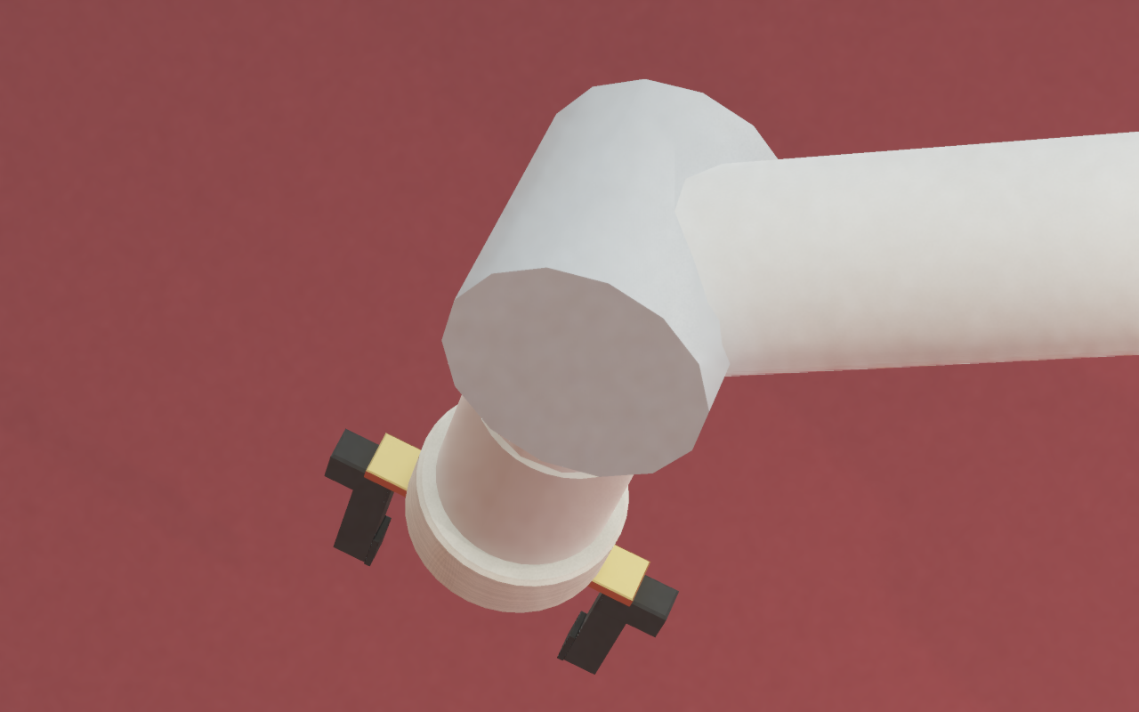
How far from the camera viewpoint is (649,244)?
0.767 m

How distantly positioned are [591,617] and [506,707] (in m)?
0.149

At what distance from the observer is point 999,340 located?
0.759 meters

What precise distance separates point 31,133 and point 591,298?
664mm

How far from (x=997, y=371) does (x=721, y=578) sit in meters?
0.177

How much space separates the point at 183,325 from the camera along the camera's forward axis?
1269 mm

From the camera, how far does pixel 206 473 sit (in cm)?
120.5

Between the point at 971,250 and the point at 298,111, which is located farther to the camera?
the point at 298,111

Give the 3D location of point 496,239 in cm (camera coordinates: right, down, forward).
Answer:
(-2.0, -3.2, 78.6)

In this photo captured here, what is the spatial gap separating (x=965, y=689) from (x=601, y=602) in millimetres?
224

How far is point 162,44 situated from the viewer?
1410 millimetres

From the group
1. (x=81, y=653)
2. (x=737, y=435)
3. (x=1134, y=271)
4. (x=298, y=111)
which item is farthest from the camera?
(x=298, y=111)

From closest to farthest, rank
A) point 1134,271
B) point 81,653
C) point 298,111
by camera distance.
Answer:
point 1134,271 → point 81,653 → point 298,111

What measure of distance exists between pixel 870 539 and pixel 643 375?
0.431m

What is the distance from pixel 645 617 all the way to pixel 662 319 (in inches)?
9.09

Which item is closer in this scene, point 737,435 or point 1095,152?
point 1095,152

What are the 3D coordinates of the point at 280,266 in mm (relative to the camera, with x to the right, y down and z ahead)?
(-133, -41, 1297)

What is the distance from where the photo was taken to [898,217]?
0.756 m

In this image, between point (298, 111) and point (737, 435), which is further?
point (298, 111)

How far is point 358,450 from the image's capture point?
96.3cm

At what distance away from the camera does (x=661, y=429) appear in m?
0.785

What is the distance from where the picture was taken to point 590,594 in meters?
1.161

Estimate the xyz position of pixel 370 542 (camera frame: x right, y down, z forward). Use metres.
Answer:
(-0.071, 0.066, 1.004)
